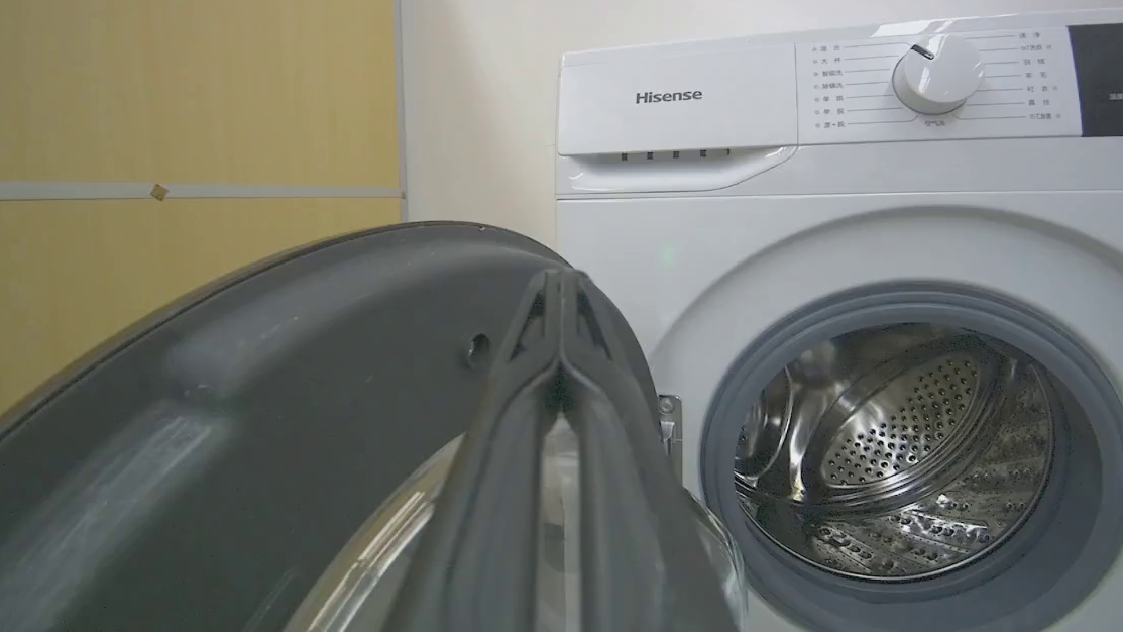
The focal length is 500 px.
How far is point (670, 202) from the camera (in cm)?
42.7
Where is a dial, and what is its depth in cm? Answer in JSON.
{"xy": [935, 74], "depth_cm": 36.3}
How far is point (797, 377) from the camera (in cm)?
75.8
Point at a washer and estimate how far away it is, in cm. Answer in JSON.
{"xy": [836, 198], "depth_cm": 39.0}
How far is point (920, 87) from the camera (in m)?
0.364
